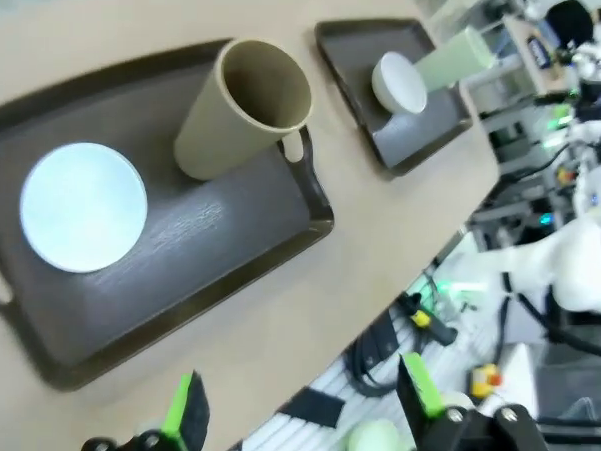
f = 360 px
In the comparison between pixel (30, 291) and pixel (485, 343), the closer to the camera is pixel (30, 291).
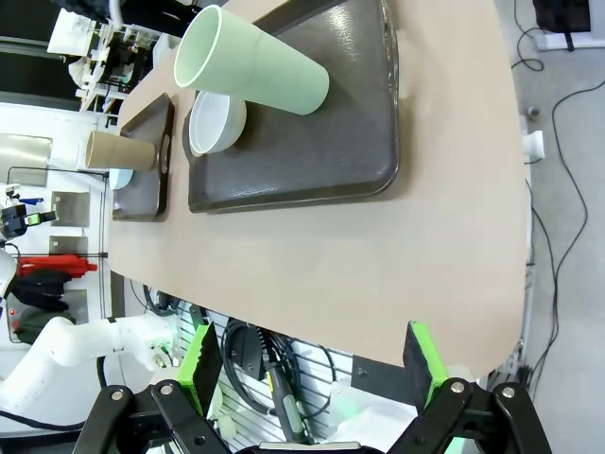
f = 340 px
In the comparison between pixel (292, 425) and pixel (433, 96), the closer to the camera is pixel (433, 96).
